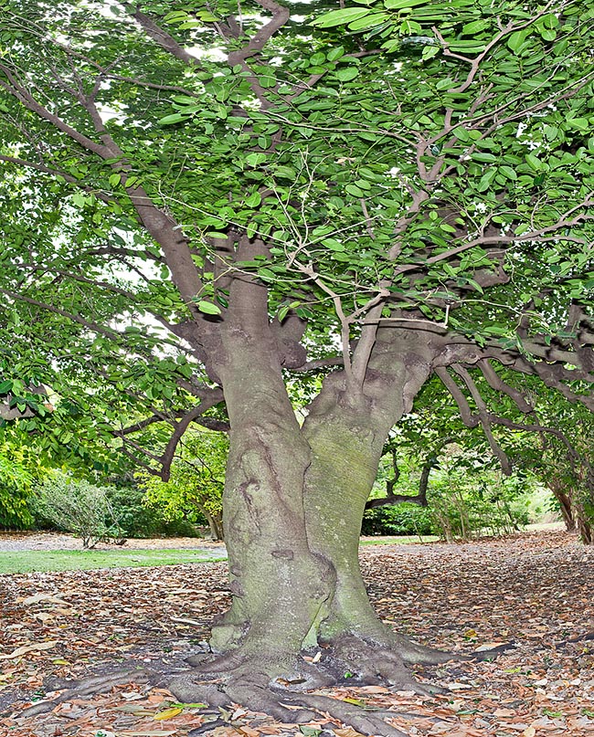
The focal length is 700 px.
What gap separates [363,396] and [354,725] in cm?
274

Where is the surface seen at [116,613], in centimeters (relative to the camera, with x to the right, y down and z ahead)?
(-201, 273, 785)

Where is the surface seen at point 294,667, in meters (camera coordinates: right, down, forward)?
(-0.02, 2.00, 4.71)

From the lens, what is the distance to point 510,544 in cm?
1828

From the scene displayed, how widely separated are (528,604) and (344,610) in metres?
3.54

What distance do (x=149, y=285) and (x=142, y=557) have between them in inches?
356

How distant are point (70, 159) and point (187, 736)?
6153mm

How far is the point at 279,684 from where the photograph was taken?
4551 mm

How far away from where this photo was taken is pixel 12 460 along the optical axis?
1469cm

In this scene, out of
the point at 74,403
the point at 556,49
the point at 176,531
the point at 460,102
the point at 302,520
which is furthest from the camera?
the point at 176,531

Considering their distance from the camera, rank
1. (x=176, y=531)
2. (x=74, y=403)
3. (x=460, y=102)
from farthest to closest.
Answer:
(x=176, y=531) > (x=74, y=403) > (x=460, y=102)

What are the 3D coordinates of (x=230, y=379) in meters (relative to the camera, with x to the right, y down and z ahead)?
(-0.57, 0.09, 6.02)

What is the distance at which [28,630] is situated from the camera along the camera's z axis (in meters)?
6.85

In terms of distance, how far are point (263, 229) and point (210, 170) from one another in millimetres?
2302

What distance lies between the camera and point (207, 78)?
4301mm

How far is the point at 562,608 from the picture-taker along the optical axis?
7352 mm

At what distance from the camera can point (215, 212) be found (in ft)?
16.7

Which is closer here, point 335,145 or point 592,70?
point 592,70

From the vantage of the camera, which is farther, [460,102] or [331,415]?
[331,415]

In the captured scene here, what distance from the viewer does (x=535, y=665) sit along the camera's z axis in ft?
17.1

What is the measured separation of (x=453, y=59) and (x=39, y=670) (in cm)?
511

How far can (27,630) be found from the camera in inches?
270

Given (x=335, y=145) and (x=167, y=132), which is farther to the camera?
(x=167, y=132)
